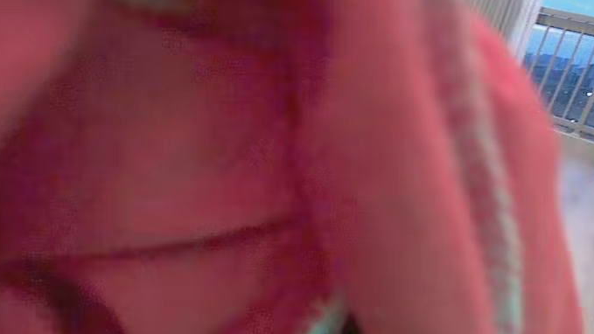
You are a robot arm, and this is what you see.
From the camera's viewpoint, the closer of the point at (528, 37) and the point at (589, 268) is the point at (589, 268).
The estimated depth of the point at (575, 198) from the camera is 7.1ft.
The distance separating the point at (587, 245) and the point at (589, 268) is roughly 0.8ft.
The camera depth at the point at (587, 245) is 5.4ft.
The distance from the point at (575, 198) to the point at (528, 37) is 6.0ft.
